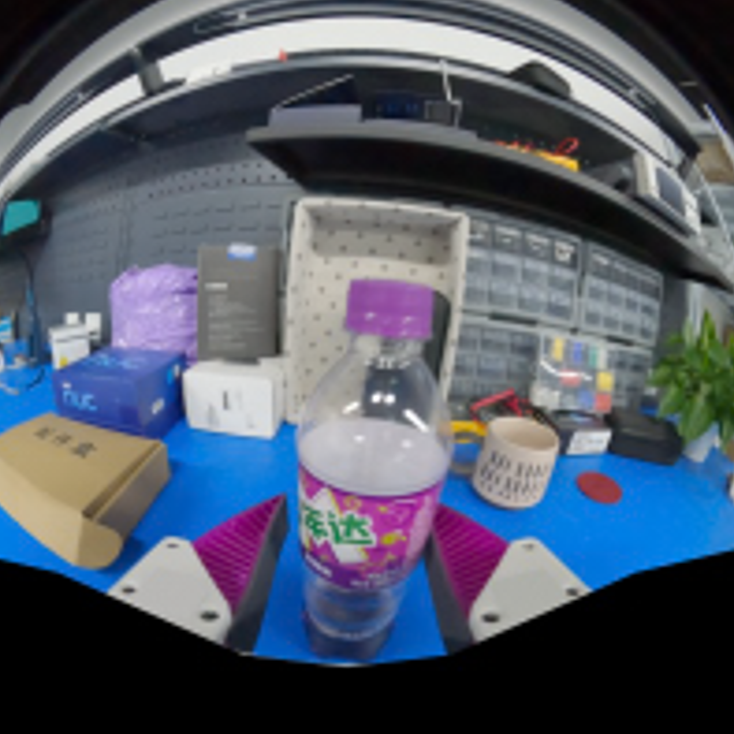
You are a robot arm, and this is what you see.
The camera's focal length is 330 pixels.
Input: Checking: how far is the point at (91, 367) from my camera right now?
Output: about 14 inches
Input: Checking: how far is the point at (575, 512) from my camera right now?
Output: about 13 inches
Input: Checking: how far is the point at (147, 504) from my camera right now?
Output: about 10 inches
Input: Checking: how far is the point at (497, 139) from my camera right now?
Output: about 23 inches
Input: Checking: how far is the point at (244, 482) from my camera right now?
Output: about 14 inches
